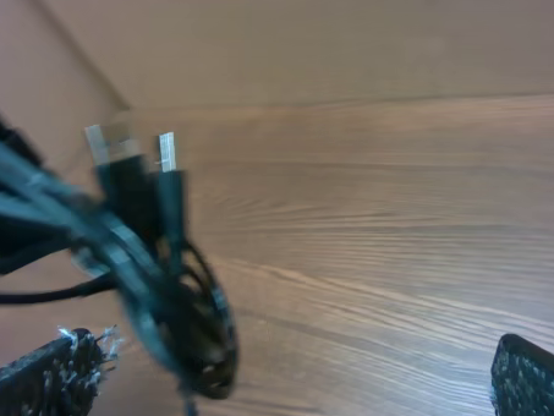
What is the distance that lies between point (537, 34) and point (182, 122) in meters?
0.741

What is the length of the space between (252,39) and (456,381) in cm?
66.4

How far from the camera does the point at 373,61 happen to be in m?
0.693

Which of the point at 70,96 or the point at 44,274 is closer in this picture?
the point at 44,274

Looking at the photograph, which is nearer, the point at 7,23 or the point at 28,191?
the point at 28,191

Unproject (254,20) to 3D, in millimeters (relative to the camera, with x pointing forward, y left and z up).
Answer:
(725, 39, 343)

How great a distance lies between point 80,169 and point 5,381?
1063mm

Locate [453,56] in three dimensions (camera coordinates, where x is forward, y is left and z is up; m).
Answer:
(0.623, -0.286, 0.245)

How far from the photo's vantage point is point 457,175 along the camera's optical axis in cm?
57.9

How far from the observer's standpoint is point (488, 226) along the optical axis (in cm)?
51.3

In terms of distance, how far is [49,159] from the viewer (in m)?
1.019

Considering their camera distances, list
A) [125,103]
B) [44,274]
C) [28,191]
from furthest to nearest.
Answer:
[125,103]
[44,274]
[28,191]

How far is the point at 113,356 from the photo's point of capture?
2.069ft

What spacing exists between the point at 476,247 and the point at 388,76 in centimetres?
35.8

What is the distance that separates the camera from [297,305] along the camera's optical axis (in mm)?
556

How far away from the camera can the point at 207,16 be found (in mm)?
764

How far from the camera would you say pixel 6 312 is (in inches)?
31.48

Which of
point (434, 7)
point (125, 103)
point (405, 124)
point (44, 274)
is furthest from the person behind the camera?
point (125, 103)

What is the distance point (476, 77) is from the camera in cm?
63.5

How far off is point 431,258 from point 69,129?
954 mm

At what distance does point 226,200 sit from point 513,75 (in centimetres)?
52.8

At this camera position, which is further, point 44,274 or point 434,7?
point 44,274

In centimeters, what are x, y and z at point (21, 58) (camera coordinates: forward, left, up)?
(95.2, 59.1, 34.8)
